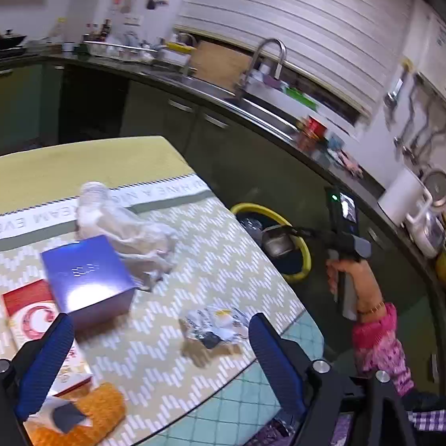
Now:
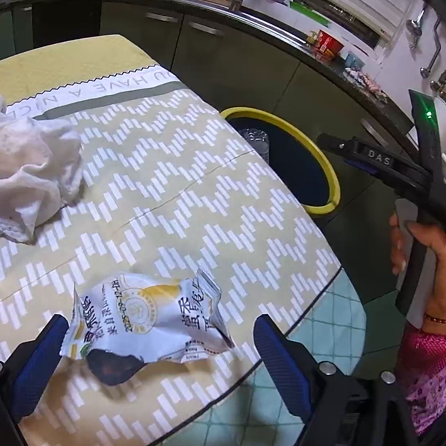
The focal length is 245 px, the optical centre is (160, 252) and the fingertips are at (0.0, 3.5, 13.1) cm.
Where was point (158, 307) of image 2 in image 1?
[222, 319]
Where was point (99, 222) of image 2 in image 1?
[183, 283]
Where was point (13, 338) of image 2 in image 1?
[146, 339]
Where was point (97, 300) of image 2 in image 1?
[195, 317]
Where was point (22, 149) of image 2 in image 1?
[155, 241]
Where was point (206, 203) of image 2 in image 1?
[232, 276]
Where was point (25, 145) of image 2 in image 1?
[157, 239]
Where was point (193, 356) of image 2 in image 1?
[236, 341]
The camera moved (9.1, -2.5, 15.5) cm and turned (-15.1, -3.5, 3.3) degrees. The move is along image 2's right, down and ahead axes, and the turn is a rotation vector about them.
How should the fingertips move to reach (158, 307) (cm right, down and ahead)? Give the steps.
In image 1: (222, 319)
Lens distortion: too large to triangulate
Depth by eye ≈ 11.1 cm
Right of the camera = (x − centre x) × depth / focal length = (158 − 160) × 11.1 / 245 = -0.1 cm
Down from the camera = (y − centre y) × depth / focal length = (307 − 252) × 11.1 / 245 = 2.5 cm
From the fingertips = (right, down, depth) − fingertips = (-0.1, 2.5, 11.1) − (0.0, 3.5, 13.1) = (-0.1, -1.0, -2.0) cm
Between the fingers? maybe
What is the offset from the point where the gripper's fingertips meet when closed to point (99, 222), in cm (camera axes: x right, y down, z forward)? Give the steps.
In image 1: (183, 283)
Lens distortion: small
With the camera's turn undone = (183, 283) rotated by (15.1, 3.5, -3.3) degrees = (198, 216)
Parallax in x = 198 − 99 = 99 px
Pixels from centre = 198 − 160 = 38 px
Depth = (focal length × move right − pixels from centre × move ahead) / parallax = (245 × 9.1 − 38 × 15.5) / 99 = (2229.5 − 589) / 99 = 1640.5 / 99 = 16.6 cm
Right of the camera = (x − centre x) × depth / focal length = (99 − 160) × 16.6 / 245 = -4.1 cm
Down from the camera = (y − centre y) × depth / focal length = (222 − 252) × 16.6 / 245 = -2.0 cm
From the fingertips = (right, down, depth) − fingertips = (-4.1, -2.0, 16.6) − (0.0, 3.5, 13.1) = (-4.1, -5.5, 3.5) cm
Between the fingers? no
